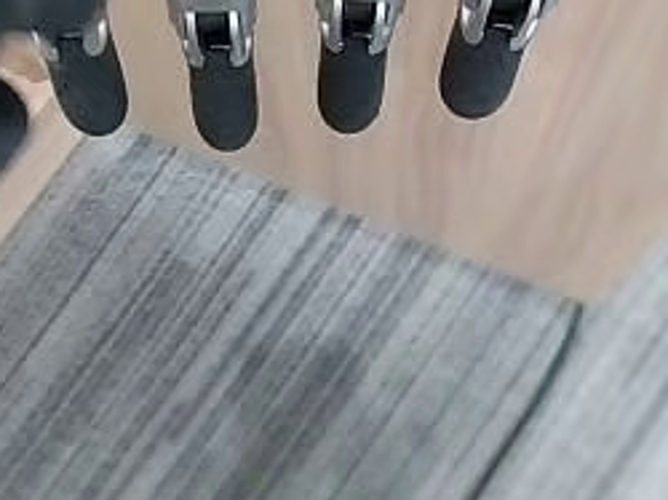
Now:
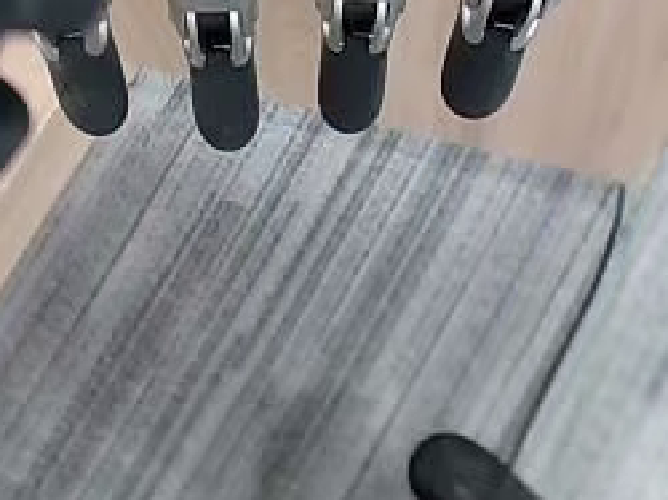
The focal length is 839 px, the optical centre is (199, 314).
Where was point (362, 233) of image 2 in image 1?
[314, 313]
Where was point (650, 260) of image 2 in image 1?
[601, 376]
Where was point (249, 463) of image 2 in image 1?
out of view
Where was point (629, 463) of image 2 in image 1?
out of view
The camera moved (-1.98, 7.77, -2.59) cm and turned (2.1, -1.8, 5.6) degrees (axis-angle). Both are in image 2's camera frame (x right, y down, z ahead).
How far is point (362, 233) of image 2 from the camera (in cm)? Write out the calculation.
Same point in image 1: (314, 313)
Lens distortion: small
Corrected for the turn = (314, 313) rotated by (-2.1, 1.8, -5.6) degrees = (342, 331)
Shift in y = 331 - 233 = 98 px
Pixels from centre = 331 - 314 = 17 px
Depth = (focal length × move down - pixels from centre × move ahead) / shift = (839 × 7.77 - 17 × (-2.59)) / 98 = (6519.03 - (-44.03)) / 98 = 6563.06 / 98 = 67.0 cm
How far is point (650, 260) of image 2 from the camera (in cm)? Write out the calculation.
Same point in image 1: (601, 376)
Lens distortion: small
Corrected for the turn = (601, 376) rotated by (-2.1, 1.8, -5.6) degrees = (641, 367)
Shift in y = 367 - 260 = 107 px
Pixels from centre = 367 - 314 = 53 px
Depth = (focal length × move down - pixels from centre × move ahead) / shift = (839 × 7.77 - 53 × (-2.59)) / 107 = (6519.03 - (-137.27)) / 107 = 6656.3 / 107 = 62.2 cm
